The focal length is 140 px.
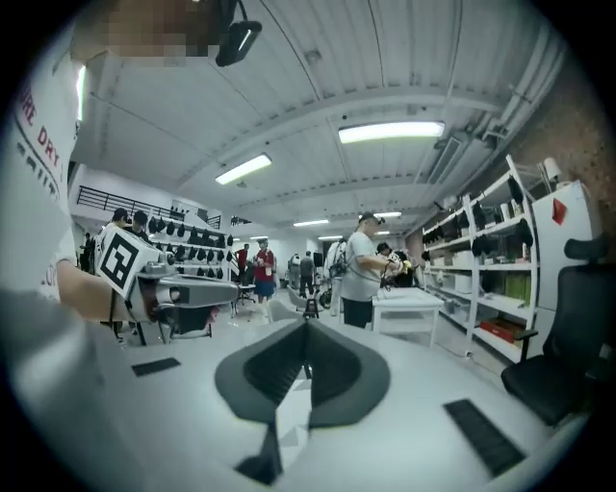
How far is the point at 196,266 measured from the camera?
240.6cm

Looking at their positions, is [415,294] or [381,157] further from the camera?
[381,157]

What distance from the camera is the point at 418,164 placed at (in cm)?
210.1

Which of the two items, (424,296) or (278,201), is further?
(278,201)

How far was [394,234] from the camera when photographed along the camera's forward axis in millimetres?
4555

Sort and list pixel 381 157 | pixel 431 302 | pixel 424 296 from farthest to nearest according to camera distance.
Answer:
1. pixel 381 157
2. pixel 424 296
3. pixel 431 302

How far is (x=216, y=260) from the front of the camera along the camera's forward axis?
292.7 cm

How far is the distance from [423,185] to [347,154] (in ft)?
6.690

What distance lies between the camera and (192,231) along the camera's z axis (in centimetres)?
239.0

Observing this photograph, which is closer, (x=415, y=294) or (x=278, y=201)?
(x=415, y=294)

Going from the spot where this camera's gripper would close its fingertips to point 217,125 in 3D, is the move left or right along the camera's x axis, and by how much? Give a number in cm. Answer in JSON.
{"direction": "left", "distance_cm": 125.9}

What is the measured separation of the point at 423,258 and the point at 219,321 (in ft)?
14.726

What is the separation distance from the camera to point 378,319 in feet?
3.467

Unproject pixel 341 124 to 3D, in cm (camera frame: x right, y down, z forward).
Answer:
(38.0, -157.3, 151.9)

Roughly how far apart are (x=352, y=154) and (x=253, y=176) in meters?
1.934

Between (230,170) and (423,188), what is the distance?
13.116ft

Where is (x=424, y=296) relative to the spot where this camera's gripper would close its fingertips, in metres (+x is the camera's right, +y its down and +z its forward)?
(1.087, 0.428, 1.025)

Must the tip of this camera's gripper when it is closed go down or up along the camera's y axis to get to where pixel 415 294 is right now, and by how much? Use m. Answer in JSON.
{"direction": "down", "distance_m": 0.442}

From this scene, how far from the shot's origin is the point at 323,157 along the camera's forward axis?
2.187 meters

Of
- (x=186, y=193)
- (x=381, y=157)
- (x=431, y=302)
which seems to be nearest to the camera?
(x=431, y=302)

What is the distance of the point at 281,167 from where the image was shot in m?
2.441

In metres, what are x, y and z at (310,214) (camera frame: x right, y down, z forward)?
(-0.040, -1.031, 4.659)

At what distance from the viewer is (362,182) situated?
2791 mm

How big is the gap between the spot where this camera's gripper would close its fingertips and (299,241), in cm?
447.9

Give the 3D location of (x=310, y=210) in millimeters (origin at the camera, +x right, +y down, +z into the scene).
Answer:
(-39, -1126, 4519)

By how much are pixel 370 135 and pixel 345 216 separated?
10.861 ft

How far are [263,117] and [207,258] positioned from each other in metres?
2.818
